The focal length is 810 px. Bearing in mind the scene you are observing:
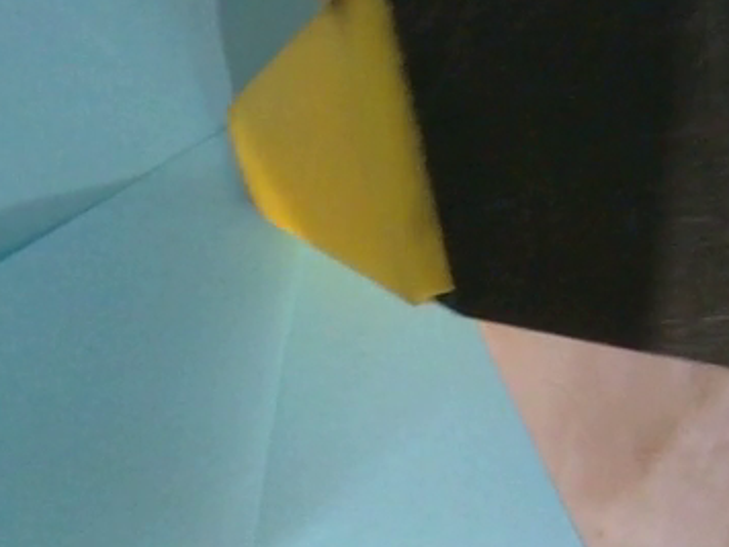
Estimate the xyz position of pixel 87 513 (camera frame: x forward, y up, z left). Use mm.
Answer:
(103, -30, 35)

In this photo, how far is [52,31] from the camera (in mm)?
105

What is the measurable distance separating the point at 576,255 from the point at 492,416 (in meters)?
0.061

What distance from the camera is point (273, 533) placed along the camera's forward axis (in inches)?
4.54

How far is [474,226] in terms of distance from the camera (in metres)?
0.083

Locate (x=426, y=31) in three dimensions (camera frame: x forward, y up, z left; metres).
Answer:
(0.078, 0.022, -0.006)

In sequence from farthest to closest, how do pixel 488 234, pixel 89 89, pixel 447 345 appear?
pixel 447 345, pixel 89 89, pixel 488 234

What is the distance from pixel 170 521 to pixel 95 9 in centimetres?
6.6

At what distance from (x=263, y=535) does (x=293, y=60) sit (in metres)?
0.065

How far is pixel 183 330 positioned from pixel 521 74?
2.28 inches

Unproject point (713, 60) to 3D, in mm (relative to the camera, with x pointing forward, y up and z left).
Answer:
(70, 19, -31)

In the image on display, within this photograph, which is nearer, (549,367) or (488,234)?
(488,234)

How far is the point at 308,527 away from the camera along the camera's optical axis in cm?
11.8

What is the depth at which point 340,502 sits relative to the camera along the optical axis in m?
0.121

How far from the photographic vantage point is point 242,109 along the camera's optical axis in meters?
0.105

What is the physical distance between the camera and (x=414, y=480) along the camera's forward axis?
127 mm

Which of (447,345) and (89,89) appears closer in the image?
(89,89)

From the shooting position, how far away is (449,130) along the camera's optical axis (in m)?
0.080

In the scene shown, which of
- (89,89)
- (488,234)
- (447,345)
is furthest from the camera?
(447,345)

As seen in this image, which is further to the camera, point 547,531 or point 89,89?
point 547,531

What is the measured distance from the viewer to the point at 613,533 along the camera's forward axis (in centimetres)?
14.9

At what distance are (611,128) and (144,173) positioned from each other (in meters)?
0.061

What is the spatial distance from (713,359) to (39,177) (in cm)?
8.1
